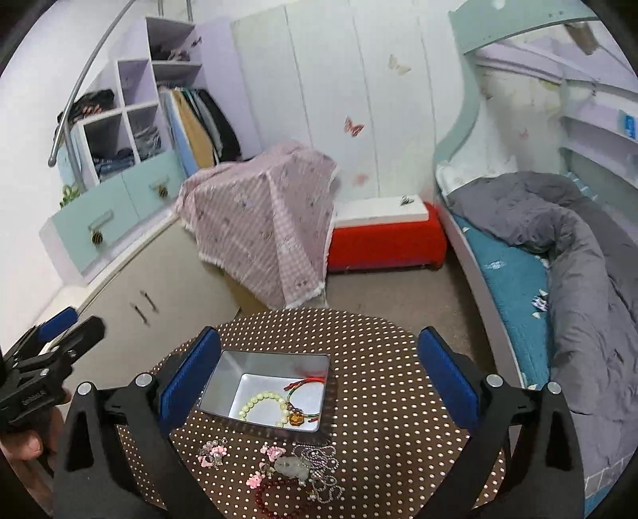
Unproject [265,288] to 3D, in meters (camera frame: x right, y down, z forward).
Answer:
(-0.253, 0.136, 1.157)

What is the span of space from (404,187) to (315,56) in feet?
3.397

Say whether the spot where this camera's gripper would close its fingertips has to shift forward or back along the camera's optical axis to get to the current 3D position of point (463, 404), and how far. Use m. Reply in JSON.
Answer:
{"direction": "back", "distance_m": 0.069}

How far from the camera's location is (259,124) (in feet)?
4.643

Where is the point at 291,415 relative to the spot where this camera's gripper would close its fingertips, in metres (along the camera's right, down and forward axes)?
(-0.034, 0.155, 0.132)

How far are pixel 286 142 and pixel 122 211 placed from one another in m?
1.075

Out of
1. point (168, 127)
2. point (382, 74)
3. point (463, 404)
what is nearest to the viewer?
point (463, 404)

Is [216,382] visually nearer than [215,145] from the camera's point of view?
Yes

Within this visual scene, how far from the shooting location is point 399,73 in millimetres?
1092

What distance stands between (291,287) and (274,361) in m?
0.738

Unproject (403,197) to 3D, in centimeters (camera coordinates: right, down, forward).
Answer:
(55.5, -40.7, 150.5)

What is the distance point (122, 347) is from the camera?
626 millimetres

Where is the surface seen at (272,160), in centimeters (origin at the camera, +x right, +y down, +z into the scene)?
(-21.3, -46.9, 108.2)

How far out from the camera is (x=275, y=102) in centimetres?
132.0

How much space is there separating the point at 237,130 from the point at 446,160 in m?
1.354

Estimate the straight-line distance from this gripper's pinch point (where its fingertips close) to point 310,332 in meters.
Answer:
0.259

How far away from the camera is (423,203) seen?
1485 millimetres

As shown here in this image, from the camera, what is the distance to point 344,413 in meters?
0.257

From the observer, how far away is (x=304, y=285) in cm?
102.8

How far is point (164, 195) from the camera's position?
37.91 inches

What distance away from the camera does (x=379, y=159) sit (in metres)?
1.447

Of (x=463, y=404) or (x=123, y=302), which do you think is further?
(x=123, y=302)

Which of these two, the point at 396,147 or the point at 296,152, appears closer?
the point at 296,152

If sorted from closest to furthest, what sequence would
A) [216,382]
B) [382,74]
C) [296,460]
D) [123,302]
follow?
1. [296,460]
2. [216,382]
3. [123,302]
4. [382,74]

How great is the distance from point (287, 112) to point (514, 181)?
4.677 ft

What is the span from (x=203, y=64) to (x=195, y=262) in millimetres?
1310

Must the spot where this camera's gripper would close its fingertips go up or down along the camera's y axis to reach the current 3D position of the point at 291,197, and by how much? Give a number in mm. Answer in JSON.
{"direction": "up", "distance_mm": 301}
